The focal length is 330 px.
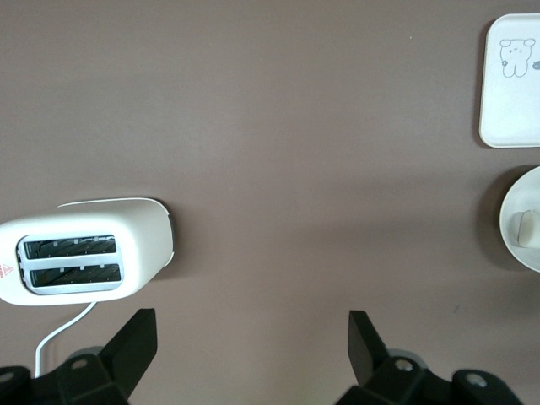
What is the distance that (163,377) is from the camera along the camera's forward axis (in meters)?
0.649

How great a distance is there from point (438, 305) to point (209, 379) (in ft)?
1.552

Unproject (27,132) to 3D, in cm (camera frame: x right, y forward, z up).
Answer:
(-43.9, 58.0, 13.3)

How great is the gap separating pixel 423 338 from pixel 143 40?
0.759 meters

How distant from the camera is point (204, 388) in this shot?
2.139ft

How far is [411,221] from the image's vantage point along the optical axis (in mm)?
606

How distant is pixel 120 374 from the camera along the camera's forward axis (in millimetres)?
118

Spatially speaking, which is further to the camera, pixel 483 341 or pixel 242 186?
pixel 483 341

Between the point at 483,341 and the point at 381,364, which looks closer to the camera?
the point at 381,364

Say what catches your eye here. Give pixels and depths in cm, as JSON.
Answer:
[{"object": "rectangular cream tray", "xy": [510, 93], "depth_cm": 56.8}, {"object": "cream toaster", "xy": [85, 261], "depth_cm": 47.7}, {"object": "plate", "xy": [513, 211], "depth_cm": 60.0}]

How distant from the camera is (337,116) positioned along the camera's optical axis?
22.79 inches

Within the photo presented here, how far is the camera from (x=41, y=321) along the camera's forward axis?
0.629m

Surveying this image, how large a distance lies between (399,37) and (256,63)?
252 millimetres

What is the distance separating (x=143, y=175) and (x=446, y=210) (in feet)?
1.840

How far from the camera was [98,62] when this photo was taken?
0.563m

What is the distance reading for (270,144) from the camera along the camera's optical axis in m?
0.585

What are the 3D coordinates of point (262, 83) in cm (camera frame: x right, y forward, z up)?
(-1.7, 57.0, 21.4)

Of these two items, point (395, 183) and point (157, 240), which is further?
point (395, 183)
